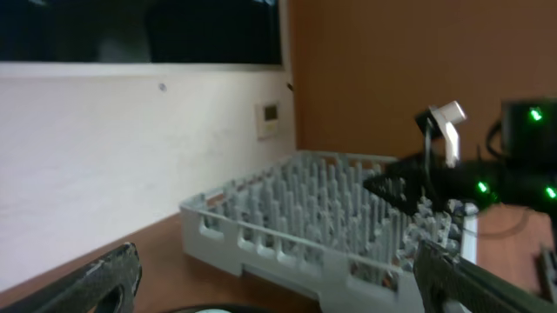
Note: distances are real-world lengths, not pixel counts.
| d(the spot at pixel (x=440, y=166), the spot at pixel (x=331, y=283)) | 21.1 cm |
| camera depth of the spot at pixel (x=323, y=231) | 57.5 cm |
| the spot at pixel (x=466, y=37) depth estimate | 75.7 cm |
